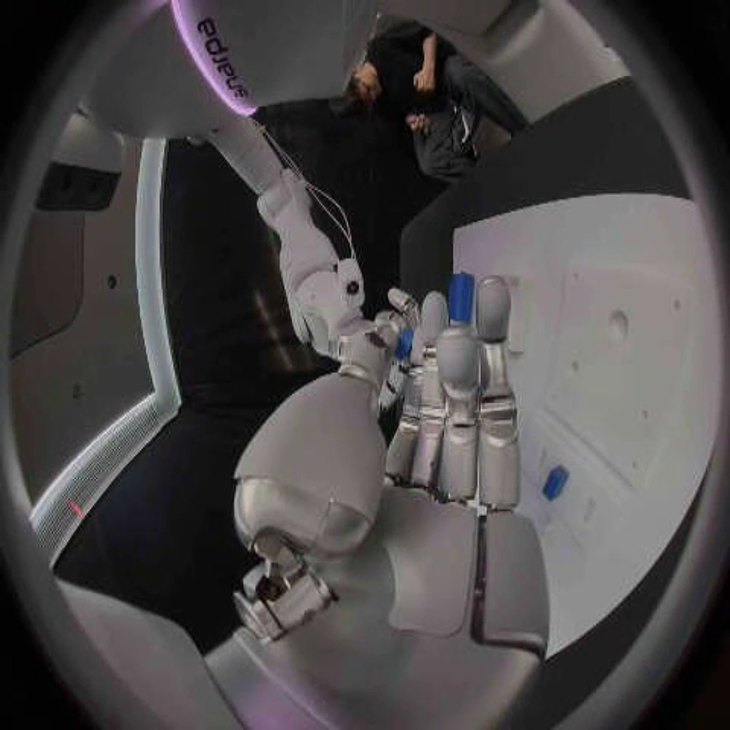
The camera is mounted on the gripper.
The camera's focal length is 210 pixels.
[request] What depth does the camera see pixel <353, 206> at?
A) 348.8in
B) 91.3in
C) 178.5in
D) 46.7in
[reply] D) 46.7in
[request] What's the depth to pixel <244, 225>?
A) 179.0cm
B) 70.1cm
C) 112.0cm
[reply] C) 112.0cm
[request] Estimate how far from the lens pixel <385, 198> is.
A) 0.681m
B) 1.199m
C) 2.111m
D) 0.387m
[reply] B) 1.199m
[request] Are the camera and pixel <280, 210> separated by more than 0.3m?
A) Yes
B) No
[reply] A) Yes
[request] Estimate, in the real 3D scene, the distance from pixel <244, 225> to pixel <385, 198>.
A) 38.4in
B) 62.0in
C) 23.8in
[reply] A) 38.4in
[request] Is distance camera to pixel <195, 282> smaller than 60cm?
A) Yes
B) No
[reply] B) No
